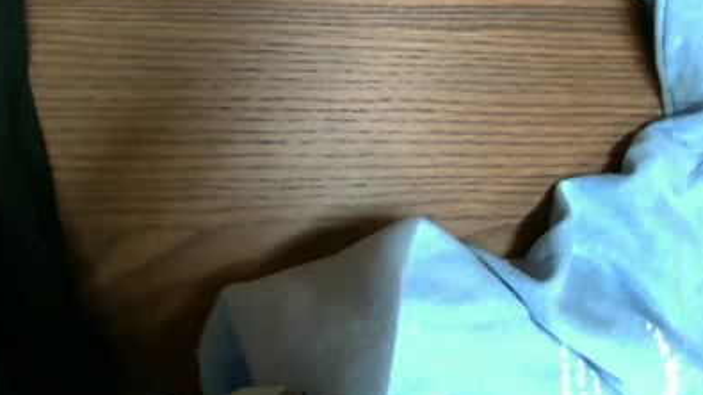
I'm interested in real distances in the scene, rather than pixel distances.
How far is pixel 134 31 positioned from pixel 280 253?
0.345 ft

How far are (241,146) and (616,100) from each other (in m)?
0.165

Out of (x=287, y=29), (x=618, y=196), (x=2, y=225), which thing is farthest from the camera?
(x=618, y=196)

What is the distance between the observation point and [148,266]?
0.230 m

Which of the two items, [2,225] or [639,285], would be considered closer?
[2,225]

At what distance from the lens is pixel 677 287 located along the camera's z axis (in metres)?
0.267

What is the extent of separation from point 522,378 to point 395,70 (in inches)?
5.35

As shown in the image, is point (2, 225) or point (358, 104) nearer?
point (2, 225)

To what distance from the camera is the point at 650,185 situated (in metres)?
0.255

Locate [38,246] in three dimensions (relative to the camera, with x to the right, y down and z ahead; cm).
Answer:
(-11.6, 1.8, 20.7)

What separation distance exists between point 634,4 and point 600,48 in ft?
0.080

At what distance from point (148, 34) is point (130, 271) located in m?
0.094

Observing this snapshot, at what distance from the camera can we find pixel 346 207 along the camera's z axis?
0.799 feet

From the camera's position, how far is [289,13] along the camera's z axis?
23.2 cm

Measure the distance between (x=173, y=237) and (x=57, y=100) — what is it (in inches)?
2.72

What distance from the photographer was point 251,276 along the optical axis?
239mm

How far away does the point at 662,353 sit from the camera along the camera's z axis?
9.83 inches

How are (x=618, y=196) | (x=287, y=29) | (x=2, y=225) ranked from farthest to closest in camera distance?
(x=618, y=196)
(x=287, y=29)
(x=2, y=225)

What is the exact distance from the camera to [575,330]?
0.765ft

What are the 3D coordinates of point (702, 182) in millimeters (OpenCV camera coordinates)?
(155, -7, 265)

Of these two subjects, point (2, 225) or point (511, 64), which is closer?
point (2, 225)

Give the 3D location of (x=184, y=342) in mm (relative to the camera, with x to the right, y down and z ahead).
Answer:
(-70, 61, 236)

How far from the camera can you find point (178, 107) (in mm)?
227
